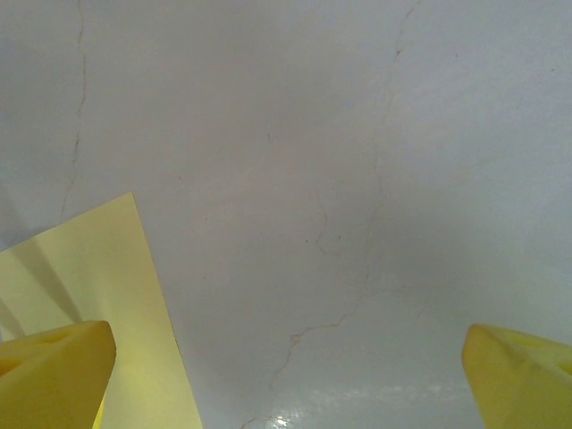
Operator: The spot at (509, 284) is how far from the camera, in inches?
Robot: 4.3 in
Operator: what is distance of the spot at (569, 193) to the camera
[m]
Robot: 0.100 m
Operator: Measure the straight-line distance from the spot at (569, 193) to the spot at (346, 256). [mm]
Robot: 71 mm
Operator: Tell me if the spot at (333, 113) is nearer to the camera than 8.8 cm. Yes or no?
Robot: No
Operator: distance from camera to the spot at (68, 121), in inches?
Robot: 8.0 in
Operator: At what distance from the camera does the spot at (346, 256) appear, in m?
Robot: 0.134 m
